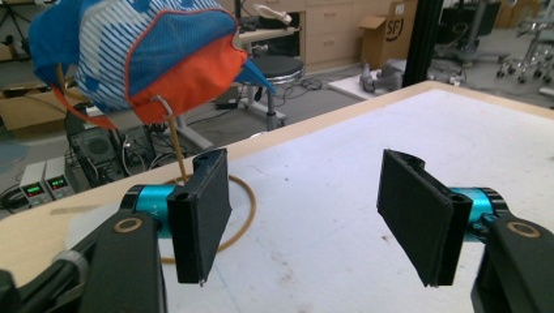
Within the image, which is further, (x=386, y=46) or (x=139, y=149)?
(x=386, y=46)

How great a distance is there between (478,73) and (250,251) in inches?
131.14

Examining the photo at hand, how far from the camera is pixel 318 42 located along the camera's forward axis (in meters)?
2.940

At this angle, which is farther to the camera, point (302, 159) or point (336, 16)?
point (336, 16)

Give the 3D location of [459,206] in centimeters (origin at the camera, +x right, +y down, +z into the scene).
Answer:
(4.3, 1.2, 6.7)

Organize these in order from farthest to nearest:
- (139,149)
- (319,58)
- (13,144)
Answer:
(319,58), (13,144), (139,149)

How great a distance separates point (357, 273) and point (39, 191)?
5.137 ft

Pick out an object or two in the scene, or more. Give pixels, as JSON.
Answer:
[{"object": "cap", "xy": [144, 52]}]

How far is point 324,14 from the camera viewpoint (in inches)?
111.09

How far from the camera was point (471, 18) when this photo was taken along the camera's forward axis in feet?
10.526

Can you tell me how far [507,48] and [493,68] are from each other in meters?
0.639

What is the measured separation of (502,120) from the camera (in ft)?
1.773

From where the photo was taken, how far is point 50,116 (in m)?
1.969

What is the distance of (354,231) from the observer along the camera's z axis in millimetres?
324

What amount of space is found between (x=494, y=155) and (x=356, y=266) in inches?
12.73

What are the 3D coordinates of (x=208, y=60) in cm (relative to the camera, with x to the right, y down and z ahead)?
(-5.8, -8.1, 23.9)

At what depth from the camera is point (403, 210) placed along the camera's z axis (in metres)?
0.090

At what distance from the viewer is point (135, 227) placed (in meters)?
0.064
